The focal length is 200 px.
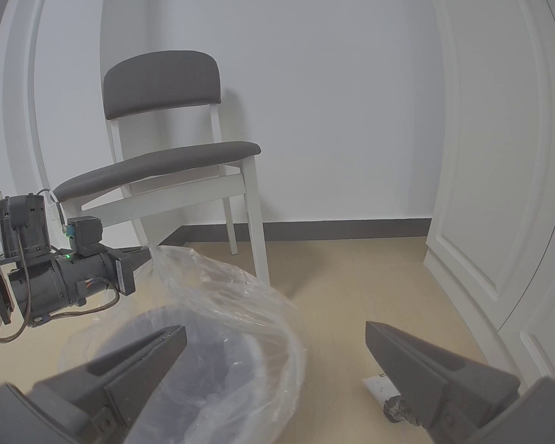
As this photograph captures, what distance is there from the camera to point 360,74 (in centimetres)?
58.9

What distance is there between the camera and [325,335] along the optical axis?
0.43 metres

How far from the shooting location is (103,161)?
523 millimetres

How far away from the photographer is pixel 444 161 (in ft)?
1.54

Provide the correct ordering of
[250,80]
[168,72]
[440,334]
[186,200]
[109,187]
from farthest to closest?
[250,80] > [168,72] > [440,334] > [186,200] > [109,187]

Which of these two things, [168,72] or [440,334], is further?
[168,72]

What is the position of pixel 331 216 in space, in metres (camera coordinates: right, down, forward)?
(0.233, -0.023, 0.826)

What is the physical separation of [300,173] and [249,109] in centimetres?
32.1

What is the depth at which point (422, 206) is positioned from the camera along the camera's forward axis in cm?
75.4

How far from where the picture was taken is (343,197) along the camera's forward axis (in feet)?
2.58

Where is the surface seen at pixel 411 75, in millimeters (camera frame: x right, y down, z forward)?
(513, -564, 555)

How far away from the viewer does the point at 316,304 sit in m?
0.53

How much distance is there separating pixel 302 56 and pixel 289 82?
109 mm

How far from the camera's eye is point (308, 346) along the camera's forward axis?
41.3 cm

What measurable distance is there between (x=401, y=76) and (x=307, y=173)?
541 millimetres

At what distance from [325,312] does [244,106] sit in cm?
76.0

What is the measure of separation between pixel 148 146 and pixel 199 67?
0.38m

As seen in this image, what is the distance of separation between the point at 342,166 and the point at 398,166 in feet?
0.78

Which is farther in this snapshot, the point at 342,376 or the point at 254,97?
the point at 254,97

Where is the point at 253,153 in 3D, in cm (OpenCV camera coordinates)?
(-4.3, -12.2, 33.9)

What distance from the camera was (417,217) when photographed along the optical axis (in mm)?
775

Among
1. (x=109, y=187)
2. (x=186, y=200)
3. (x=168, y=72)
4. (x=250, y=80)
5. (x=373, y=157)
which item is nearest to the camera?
(x=109, y=187)
